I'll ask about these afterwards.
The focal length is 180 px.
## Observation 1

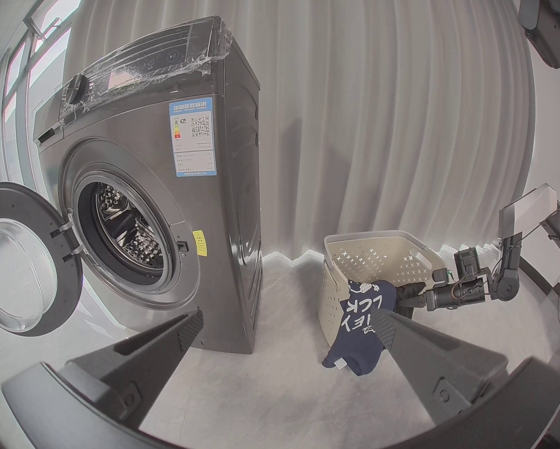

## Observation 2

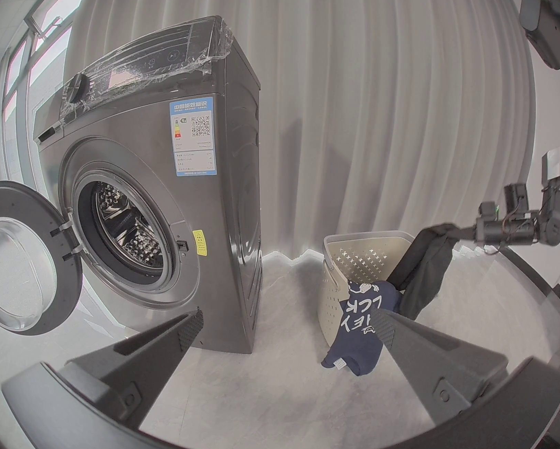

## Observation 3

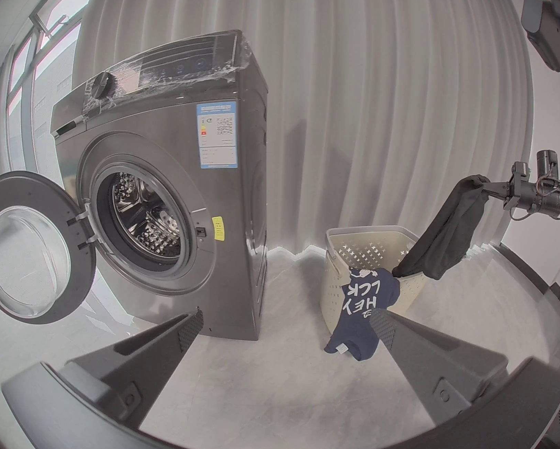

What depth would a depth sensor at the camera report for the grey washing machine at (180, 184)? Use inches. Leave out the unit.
12.5

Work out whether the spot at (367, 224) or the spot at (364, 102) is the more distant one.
spot at (367, 224)

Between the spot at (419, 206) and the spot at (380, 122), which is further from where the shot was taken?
spot at (419, 206)

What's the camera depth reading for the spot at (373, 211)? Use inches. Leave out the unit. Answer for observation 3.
35.5

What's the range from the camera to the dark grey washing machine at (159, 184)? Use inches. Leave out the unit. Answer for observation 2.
10.3

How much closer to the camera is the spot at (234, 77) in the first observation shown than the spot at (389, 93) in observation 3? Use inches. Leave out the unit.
15.3

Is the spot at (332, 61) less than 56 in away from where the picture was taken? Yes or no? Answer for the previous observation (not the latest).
yes

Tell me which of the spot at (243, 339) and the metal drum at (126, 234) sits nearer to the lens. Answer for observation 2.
spot at (243, 339)

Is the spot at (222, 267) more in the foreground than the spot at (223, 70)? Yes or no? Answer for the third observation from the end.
no

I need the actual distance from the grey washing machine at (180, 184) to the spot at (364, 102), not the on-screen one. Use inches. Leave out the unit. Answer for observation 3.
31.6

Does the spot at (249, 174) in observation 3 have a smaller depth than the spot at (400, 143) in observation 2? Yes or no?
yes

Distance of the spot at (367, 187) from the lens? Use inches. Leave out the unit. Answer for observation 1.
33.1

